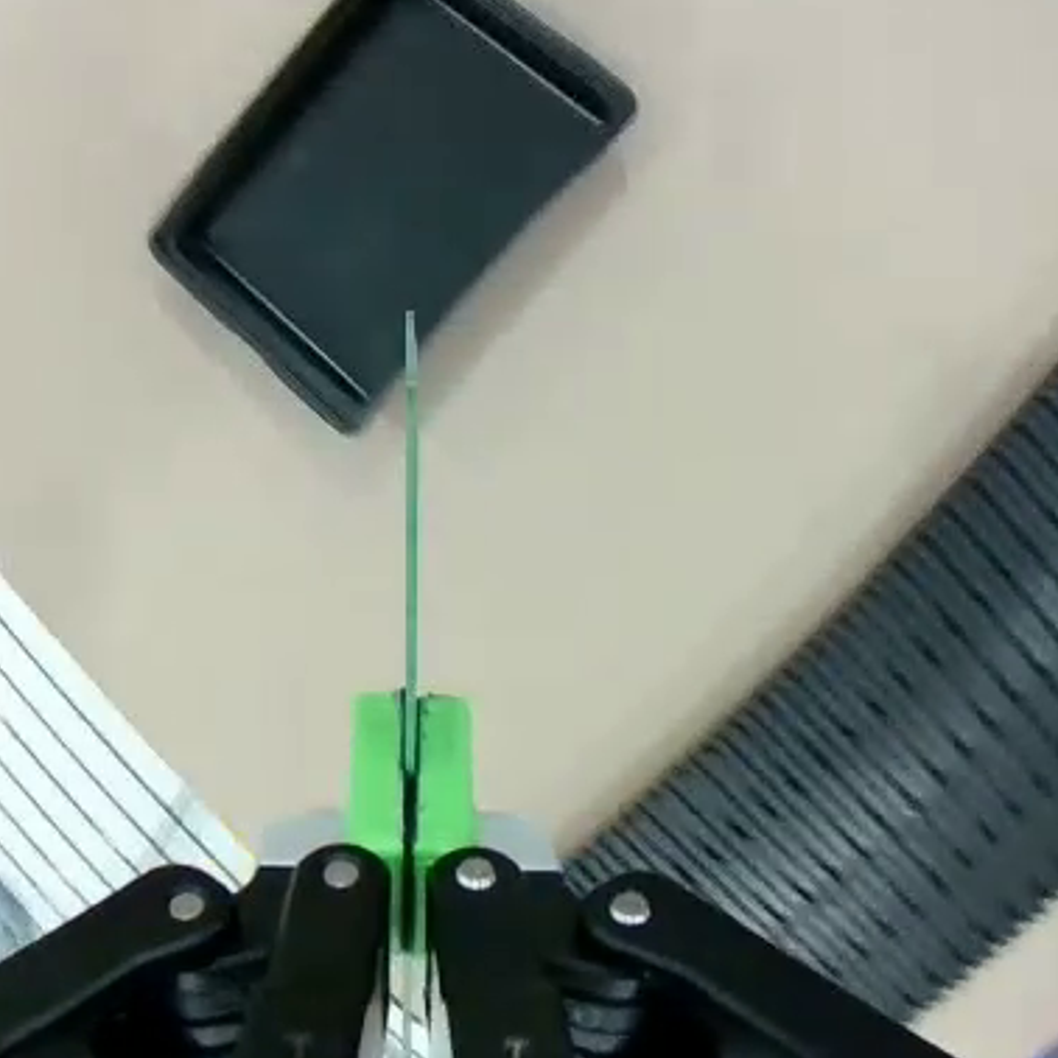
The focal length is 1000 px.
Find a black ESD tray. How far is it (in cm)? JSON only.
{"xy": [429, 118], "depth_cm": 43.9}
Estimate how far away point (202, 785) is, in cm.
49.5
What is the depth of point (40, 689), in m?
0.68
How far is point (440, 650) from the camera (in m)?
0.46
